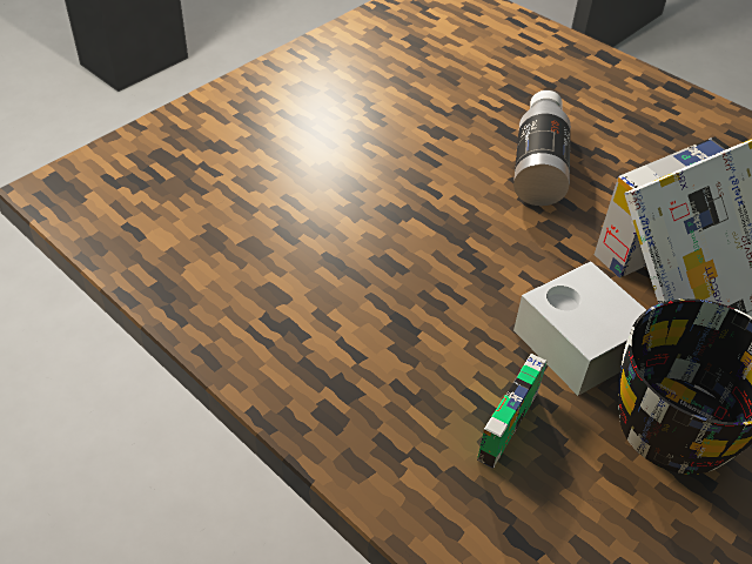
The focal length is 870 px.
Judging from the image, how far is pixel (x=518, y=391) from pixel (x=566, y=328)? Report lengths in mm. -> 70
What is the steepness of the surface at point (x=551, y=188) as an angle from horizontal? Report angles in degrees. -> 90
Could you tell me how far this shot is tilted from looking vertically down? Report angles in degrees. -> 43
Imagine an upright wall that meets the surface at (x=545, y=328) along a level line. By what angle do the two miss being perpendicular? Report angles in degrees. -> 89
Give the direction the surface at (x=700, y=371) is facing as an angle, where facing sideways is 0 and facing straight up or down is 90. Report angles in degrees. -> 14
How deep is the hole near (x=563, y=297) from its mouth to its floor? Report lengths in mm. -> 10
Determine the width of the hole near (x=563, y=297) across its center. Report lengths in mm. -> 25
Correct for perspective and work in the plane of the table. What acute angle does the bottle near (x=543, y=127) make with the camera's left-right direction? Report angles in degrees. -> 80
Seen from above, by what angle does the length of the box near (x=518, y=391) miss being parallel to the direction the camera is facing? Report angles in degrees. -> 29
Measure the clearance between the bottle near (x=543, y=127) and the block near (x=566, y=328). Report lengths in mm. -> 106
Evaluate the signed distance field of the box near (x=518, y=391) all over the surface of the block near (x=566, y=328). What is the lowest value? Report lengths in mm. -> 24
